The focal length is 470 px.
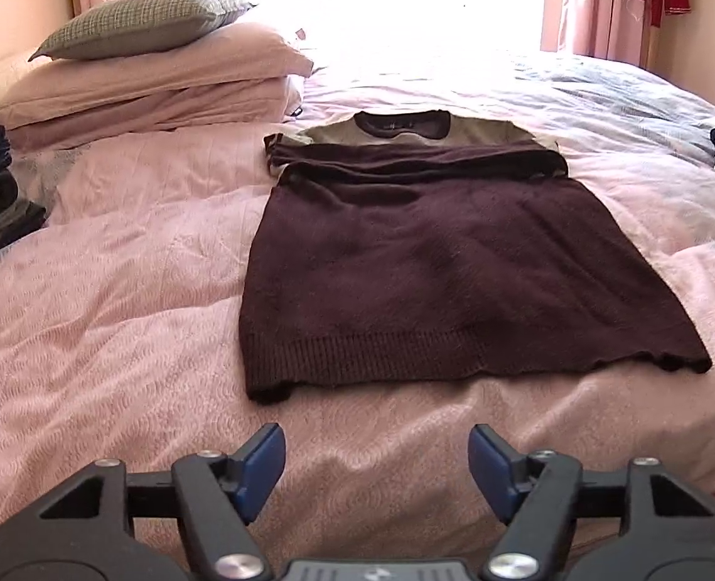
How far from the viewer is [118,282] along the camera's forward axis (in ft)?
1.30

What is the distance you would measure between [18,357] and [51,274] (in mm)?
129

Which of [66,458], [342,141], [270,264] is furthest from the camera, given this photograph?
[342,141]

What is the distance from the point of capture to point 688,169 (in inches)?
23.37

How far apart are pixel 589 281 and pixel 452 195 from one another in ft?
0.65

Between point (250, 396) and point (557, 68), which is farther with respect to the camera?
point (557, 68)

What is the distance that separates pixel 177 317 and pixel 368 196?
0.26 metres

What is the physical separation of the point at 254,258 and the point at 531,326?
0.777ft

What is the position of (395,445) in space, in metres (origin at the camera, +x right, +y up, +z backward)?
(0.021, -0.088, -0.254)

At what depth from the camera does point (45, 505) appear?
0.217 ft

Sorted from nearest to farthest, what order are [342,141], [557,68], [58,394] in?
[58,394], [342,141], [557,68]

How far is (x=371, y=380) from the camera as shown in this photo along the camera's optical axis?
11.22 inches

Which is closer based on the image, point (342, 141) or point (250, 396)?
point (250, 396)

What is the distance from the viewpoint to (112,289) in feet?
1.29

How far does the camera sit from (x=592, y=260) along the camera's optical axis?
39.0 centimetres

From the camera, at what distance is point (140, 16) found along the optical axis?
73.3cm

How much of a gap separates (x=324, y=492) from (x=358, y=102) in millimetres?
800

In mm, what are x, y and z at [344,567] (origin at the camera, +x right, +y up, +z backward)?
(-2, -40, -58)

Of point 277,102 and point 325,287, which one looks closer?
point 325,287

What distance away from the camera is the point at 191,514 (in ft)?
0.23

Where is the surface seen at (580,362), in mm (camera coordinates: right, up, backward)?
(151, -47, -288)

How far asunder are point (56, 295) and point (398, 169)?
0.42 m

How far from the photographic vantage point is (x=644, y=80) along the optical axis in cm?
114.8
